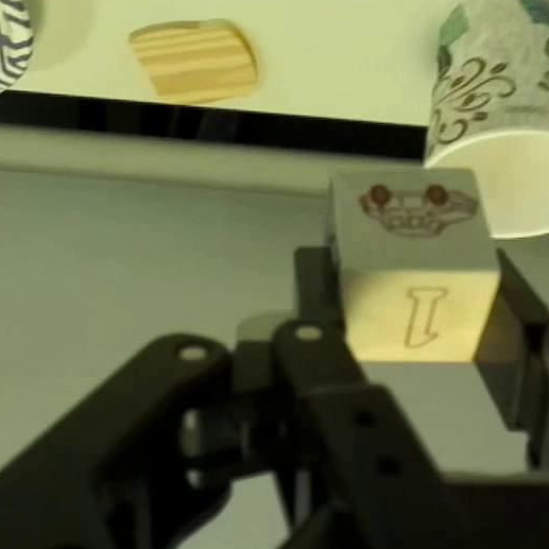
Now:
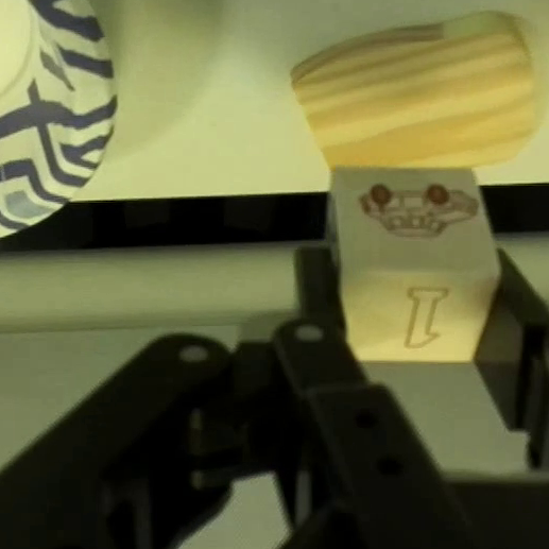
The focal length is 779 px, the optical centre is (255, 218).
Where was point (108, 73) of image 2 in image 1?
[28, 26]
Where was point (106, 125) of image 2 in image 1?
[27, 50]
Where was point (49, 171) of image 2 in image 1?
[1, 69]
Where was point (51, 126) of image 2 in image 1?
[4, 47]
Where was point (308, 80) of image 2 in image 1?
[137, 40]
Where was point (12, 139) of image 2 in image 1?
out of view
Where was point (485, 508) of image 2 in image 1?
on the gripper
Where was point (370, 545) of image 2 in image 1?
on the gripper
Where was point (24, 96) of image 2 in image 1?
out of view
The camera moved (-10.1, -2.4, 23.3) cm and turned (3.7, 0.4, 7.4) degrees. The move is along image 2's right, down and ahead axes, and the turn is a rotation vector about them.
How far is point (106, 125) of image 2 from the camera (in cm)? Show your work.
Match in image 1: (27, 50)
Lens distortion: small
With the camera's turn undone = (27, 50) rotated by (-3.7, -0.4, -7.4) degrees = (7, 132)
Shift in x = 7 − 106 = -99 px
Pixels from centre = 7 − 255 = -248 px
Depth = (focal length × move right − pixels from centre × move ahead) ÷ shift = (779 × (-10.1) − (-248) × 23.3) ÷ (-99) = (-7867.9 − (-5778.4)) ÷ (-99) = -2089.5 ÷ (-99) = 21.1 cm
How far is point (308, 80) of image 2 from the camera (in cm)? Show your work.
Match in image 1: (137, 40)
Lens distortion: small
With the camera's turn undone = (137, 40) rotated by (-3.7, -0.4, -7.4) degrees = (114, 109)
Shift in x = 114 − 308 = -194 px
Pixels from centre = 114 − 255 = -141 px
Depth = (focal length × move right − pixels from centre × move ahead) ÷ shift = (779 × (-10.1) − (-141) × 23.3) ÷ (-194) = (-7867.9 − (-3285.3)) ÷ (-194) = -4582.6 ÷ (-194) = 23.6 cm
